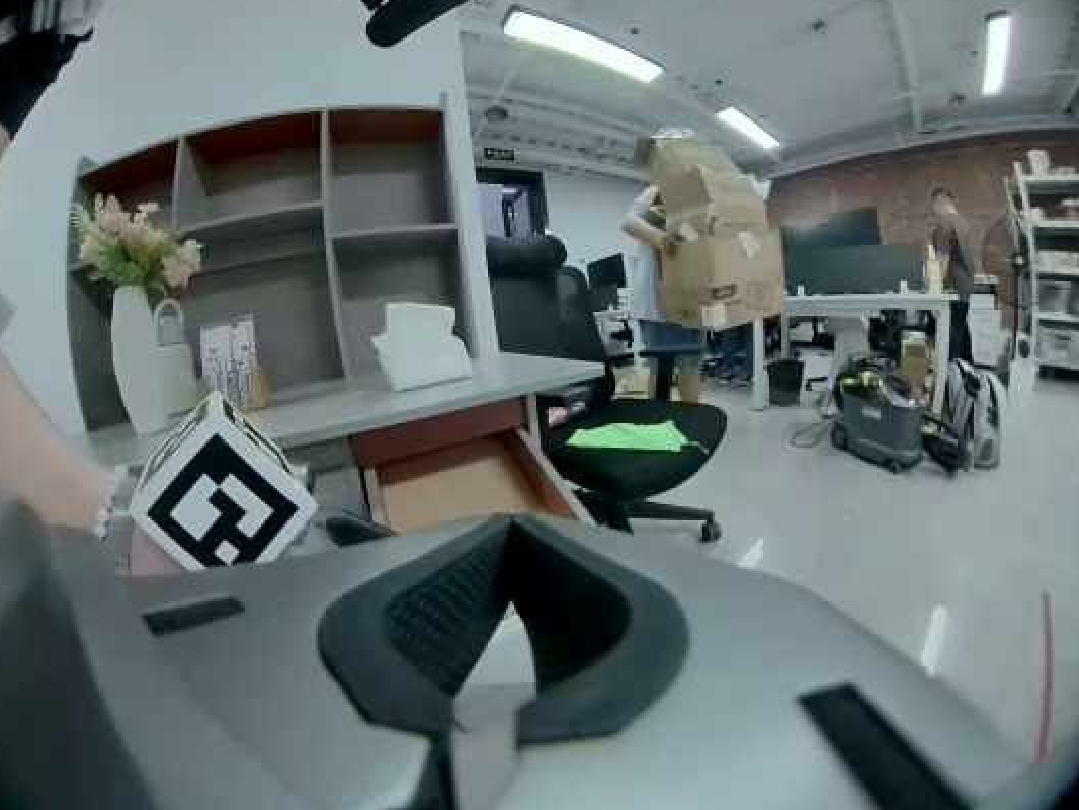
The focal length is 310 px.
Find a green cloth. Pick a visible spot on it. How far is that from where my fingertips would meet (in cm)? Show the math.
Where the fingertips would meet: pixel (491, 515), depth ~ 10.7 cm
Green cloth: pixel (636, 432), depth ~ 75.9 cm
Forward = object depth - fingertip depth = 75.9 - 10.7 = 65.2 cm
Right of the fingertips ~ 33.5 cm
Down from the fingertips ~ 10.6 cm
Total distance = sqrt(forward**2 + right**2 + down**2) = sqrt(65.2**2 + 33.5**2 + 10.6**2) = 74.1 cm
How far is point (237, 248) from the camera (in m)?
0.49
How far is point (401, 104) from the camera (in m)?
0.60
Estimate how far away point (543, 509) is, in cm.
34.2
